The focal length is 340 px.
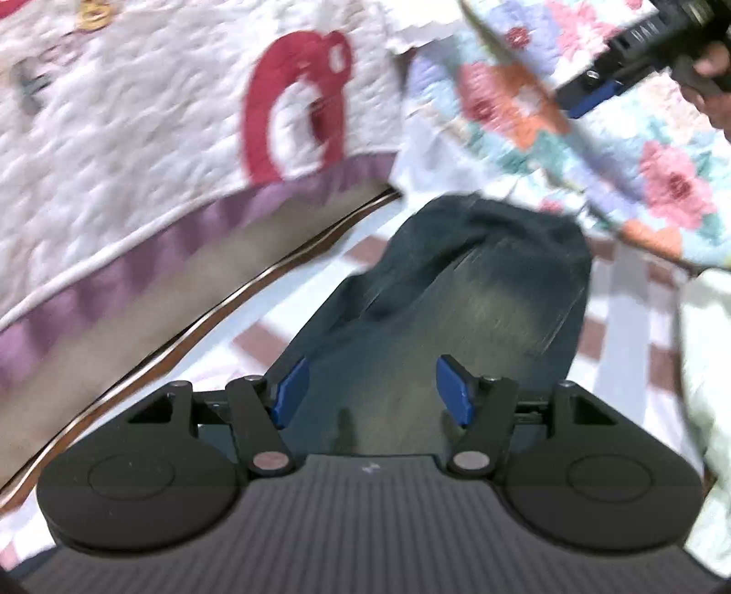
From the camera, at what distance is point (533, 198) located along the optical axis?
50.5cm

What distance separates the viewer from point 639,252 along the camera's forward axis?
1.390 ft

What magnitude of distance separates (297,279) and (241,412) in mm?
300

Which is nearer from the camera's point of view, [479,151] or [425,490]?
[425,490]

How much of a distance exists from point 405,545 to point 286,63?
0.347 metres

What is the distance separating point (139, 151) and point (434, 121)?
0.391m

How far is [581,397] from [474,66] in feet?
1.667

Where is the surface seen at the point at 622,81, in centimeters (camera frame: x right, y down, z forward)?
(17.3, -14.3, 15.5)

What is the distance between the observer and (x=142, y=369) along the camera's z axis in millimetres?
267

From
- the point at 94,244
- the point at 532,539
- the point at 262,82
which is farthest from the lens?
the point at 262,82

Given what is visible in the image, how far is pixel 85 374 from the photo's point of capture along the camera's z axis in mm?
217

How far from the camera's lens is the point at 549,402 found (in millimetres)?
86

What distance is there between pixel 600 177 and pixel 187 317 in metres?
0.593

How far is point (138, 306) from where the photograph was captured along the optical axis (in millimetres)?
245

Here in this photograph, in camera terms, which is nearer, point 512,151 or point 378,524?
point 378,524

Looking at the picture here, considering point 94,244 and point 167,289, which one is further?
point 167,289

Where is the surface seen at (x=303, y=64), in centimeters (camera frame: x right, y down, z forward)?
(-6.7, -22.0, 27.8)

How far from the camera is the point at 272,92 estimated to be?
10.64 inches

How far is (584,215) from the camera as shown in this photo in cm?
48.4

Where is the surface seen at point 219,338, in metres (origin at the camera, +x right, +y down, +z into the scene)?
(-0.147, 0.048, 0.306)

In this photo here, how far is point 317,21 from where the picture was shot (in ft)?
0.852

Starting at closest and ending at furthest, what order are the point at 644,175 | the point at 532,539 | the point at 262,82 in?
the point at 532,539
the point at 262,82
the point at 644,175

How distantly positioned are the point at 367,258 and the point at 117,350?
0.287m
